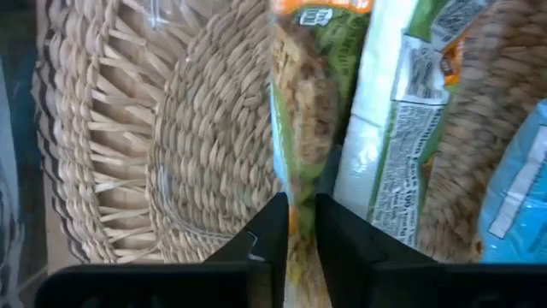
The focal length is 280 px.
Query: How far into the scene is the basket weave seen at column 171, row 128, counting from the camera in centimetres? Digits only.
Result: 13.8
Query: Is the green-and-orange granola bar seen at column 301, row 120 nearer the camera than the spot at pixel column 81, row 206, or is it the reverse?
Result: green-and-orange granola bar seen at column 301, row 120
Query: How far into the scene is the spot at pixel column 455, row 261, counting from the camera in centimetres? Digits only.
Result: 13.5
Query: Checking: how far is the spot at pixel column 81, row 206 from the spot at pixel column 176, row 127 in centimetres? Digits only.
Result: 8.3
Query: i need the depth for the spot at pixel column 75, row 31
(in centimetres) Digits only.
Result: 12.9
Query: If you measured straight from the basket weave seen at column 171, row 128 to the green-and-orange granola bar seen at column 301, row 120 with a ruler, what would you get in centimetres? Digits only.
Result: 7.5
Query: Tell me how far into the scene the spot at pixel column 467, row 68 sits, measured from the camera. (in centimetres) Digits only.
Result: 10.9
